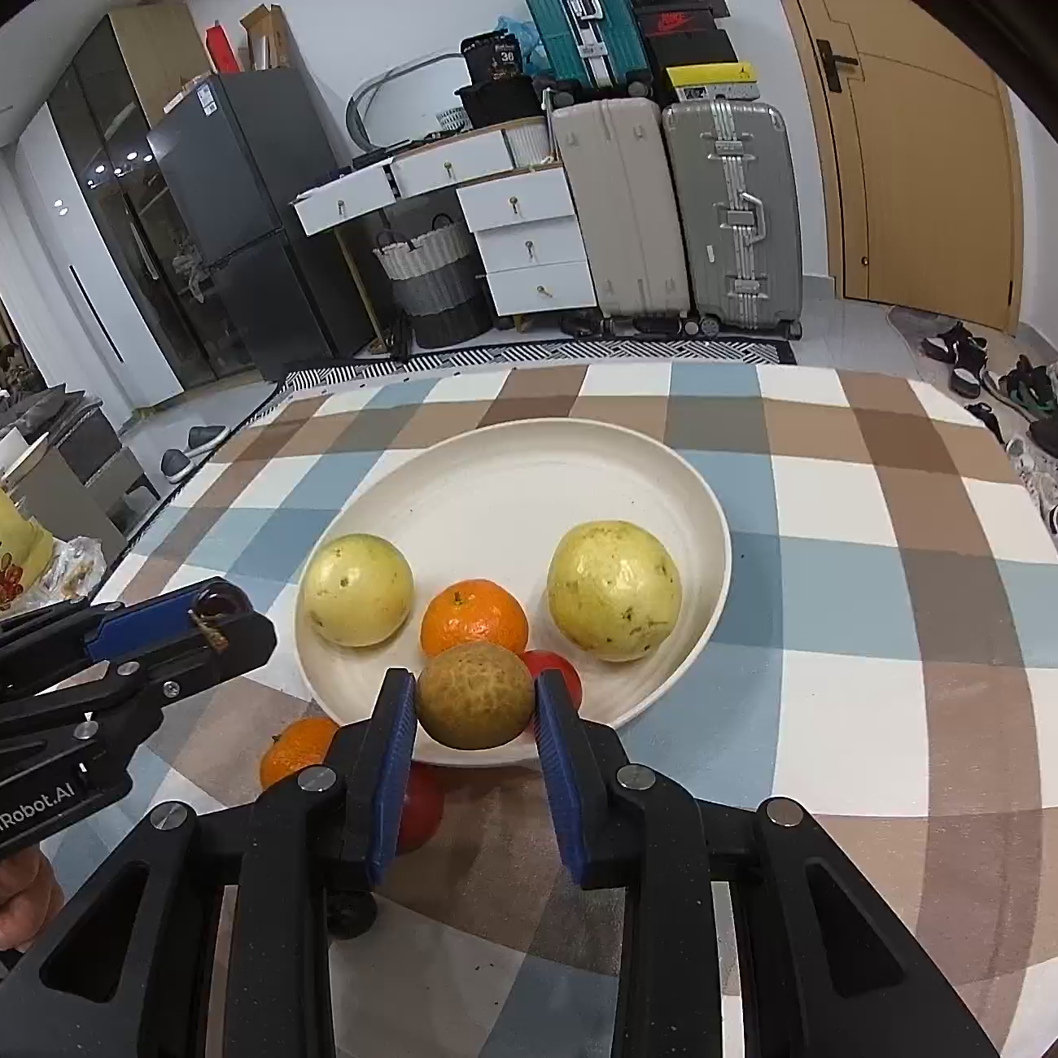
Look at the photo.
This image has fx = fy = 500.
Q: A lid slides in horizontally and hides the red tomato at pixel (424, 802) only after hiding the green-yellow fruit at pixel (614, 582). From which side of the image does it enter: right or left?
a) right
b) left
A: a
Q: If the red tomato at pixel (424, 802) and the green-yellow fruit at pixel (614, 582) traded places in a tray, with the red tomato at pixel (424, 802) moving to where the green-yellow fruit at pixel (614, 582) is, which way in the image would the red tomato at pixel (424, 802) move, right or left?
a) left
b) right
A: b
